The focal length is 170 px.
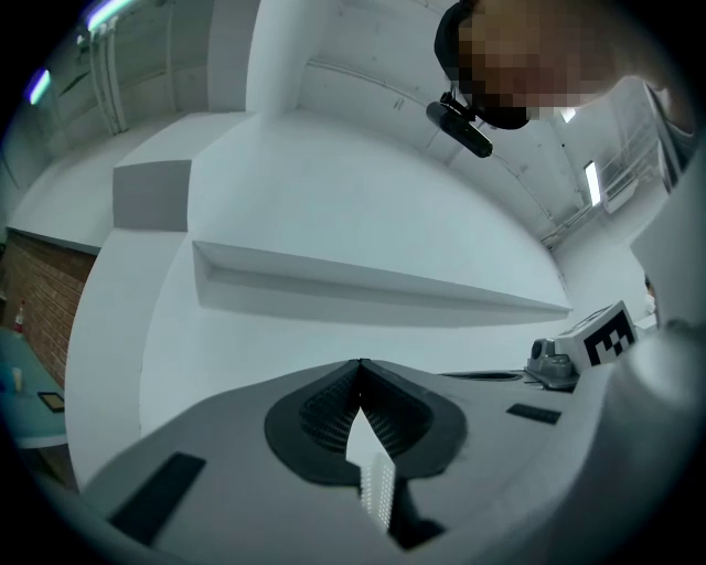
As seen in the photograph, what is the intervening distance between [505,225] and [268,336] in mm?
2219

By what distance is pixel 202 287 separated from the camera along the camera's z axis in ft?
1.434

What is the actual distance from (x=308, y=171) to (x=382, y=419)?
2.679 feet

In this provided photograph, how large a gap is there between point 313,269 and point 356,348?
299mm

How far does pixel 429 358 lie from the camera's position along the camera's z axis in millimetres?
609

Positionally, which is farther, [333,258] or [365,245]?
[365,245]

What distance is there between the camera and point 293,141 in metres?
0.734

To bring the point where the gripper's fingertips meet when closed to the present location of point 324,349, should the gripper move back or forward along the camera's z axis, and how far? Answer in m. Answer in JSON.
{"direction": "forward", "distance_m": 0.398}

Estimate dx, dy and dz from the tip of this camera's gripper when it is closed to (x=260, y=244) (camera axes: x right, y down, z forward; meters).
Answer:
(-0.272, -0.153, 0.314)

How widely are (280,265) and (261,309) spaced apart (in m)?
0.158

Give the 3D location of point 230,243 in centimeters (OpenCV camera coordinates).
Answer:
(-34.7, -10.1, 39.2)

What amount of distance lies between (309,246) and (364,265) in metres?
0.174

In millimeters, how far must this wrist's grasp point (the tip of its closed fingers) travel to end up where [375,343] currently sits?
495

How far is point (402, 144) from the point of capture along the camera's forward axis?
1.313 m

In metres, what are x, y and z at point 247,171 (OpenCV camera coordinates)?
(-0.432, -0.434, 0.529)

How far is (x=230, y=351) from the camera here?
40.9 cm

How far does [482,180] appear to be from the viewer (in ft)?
5.215

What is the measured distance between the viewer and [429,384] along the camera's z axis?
0.065m

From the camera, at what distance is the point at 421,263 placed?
60.0 cm

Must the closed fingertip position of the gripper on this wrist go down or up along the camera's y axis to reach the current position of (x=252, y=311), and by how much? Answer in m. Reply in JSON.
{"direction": "down", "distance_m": 0.049}

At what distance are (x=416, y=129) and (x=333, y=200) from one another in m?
1.459

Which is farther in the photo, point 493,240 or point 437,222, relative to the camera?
point 493,240

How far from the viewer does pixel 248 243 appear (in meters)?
0.412

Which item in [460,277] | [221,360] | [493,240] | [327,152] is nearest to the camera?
[221,360]

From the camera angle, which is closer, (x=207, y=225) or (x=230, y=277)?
(x=207, y=225)

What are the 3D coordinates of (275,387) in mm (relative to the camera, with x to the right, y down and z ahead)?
(-36, 49, 64)

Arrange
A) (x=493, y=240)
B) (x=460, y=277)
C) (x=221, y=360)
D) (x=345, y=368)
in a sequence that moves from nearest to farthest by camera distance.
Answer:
1. (x=345, y=368)
2. (x=221, y=360)
3. (x=460, y=277)
4. (x=493, y=240)
